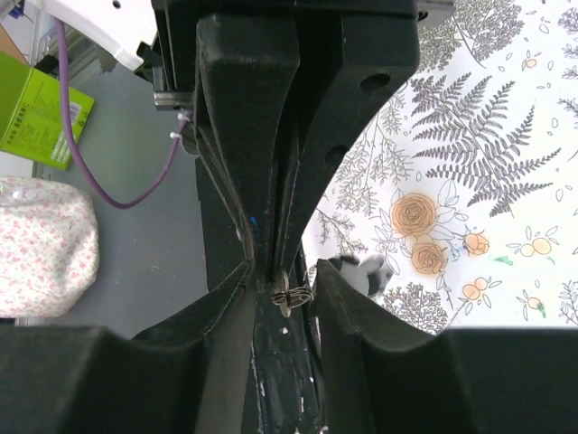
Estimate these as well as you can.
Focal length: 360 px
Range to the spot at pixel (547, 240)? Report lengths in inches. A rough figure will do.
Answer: 10
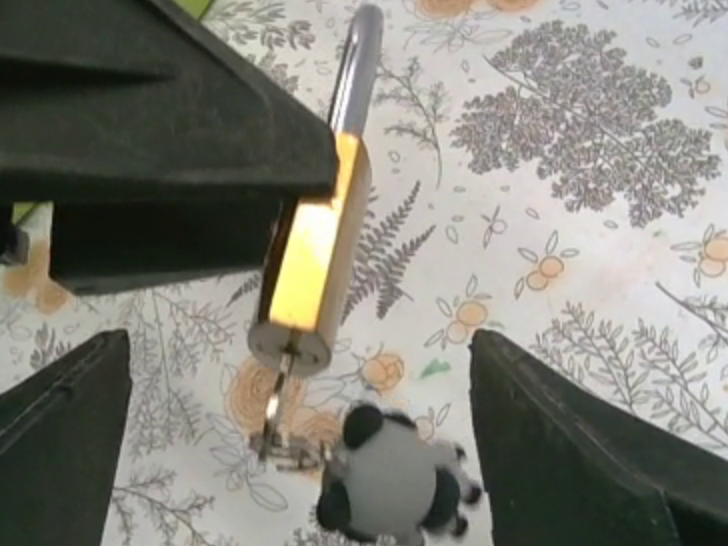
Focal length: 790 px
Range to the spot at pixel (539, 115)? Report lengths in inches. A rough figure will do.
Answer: 14
